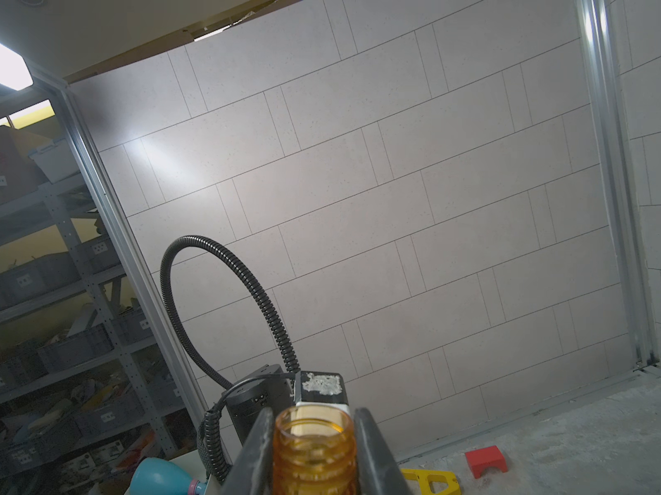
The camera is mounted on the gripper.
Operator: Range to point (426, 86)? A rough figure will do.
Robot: 60 cm
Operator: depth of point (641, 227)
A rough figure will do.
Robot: 62 cm
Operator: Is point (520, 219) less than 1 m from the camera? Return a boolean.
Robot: true
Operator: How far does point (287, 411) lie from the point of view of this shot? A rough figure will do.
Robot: 8 cm
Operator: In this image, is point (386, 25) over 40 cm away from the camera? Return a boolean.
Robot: true
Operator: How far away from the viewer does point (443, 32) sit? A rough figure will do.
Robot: 59 cm
